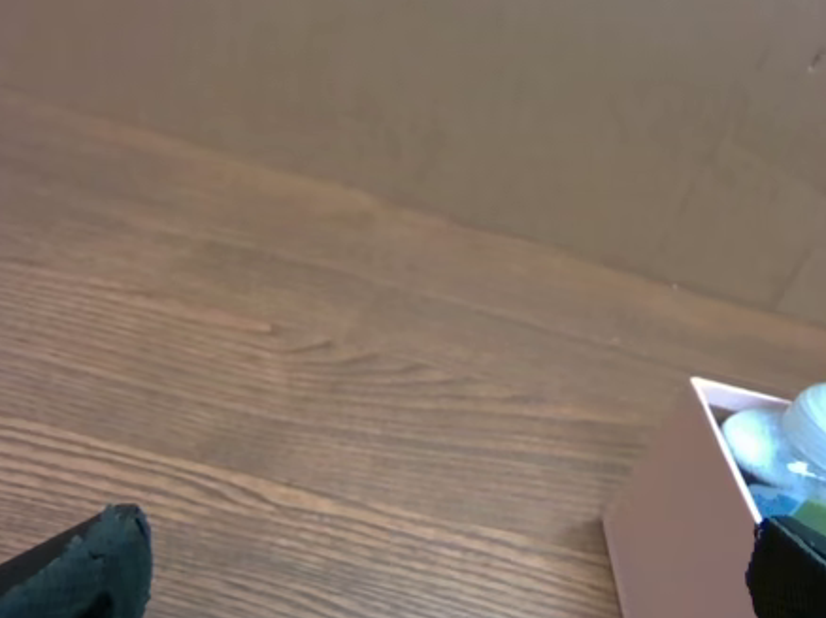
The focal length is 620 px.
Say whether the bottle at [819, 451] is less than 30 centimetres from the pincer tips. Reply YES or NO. YES
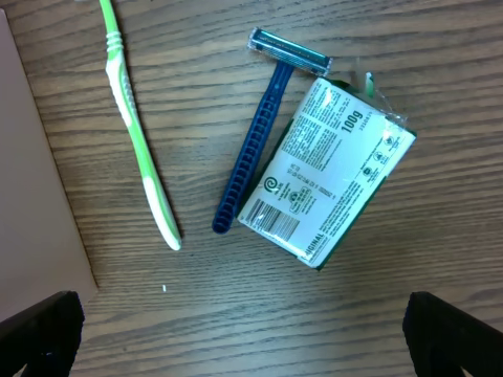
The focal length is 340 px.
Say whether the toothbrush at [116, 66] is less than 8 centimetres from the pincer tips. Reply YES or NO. NO
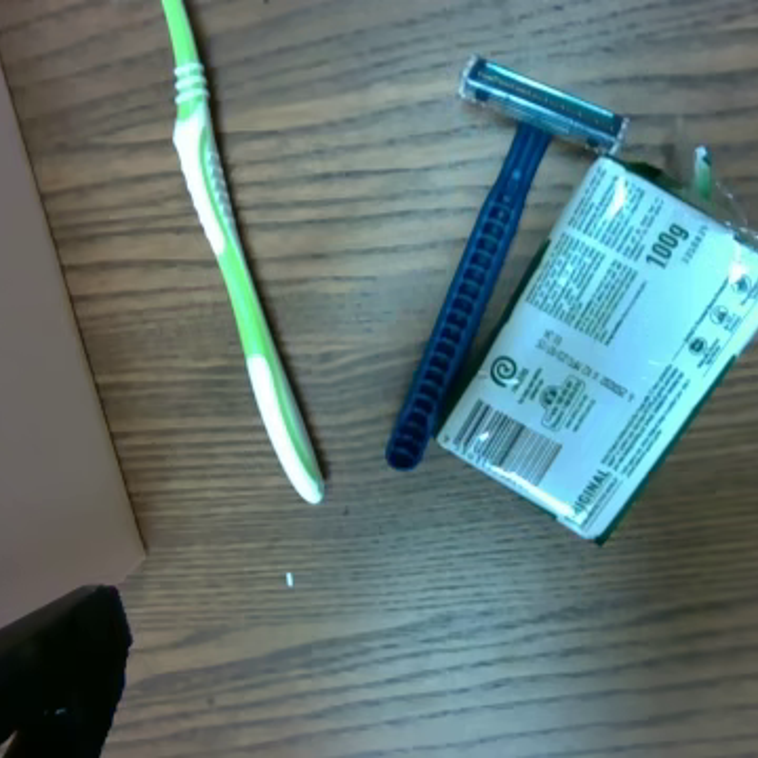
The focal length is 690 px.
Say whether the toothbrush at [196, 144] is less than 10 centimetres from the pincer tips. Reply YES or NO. NO
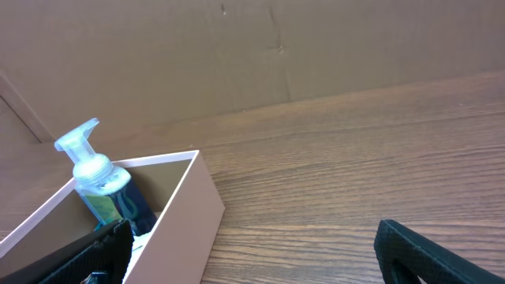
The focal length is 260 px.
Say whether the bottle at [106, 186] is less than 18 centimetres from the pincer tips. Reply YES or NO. NO
